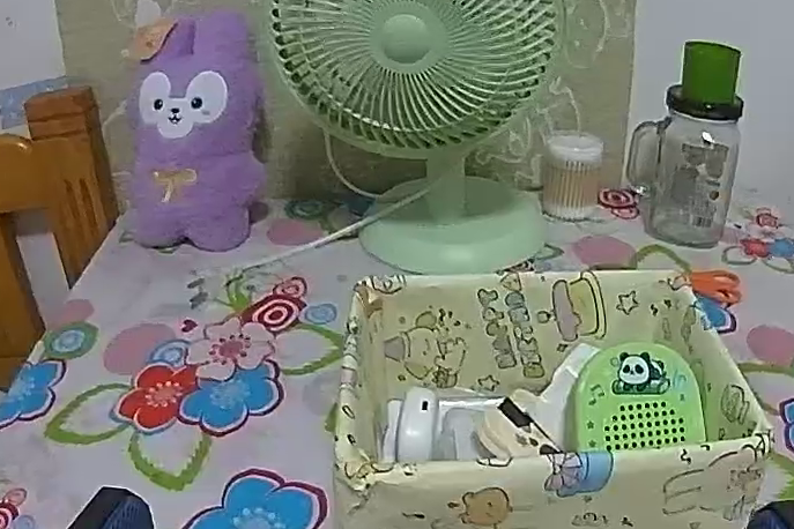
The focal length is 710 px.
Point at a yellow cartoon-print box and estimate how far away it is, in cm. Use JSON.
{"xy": [554, 520], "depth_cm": 29.6}
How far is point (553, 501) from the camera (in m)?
0.288
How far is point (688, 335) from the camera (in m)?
0.379
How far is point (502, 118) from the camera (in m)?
0.515
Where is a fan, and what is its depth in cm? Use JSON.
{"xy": [413, 14], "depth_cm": 44.3}
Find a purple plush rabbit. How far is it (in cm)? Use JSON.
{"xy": [201, 87], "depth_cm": 59.7}
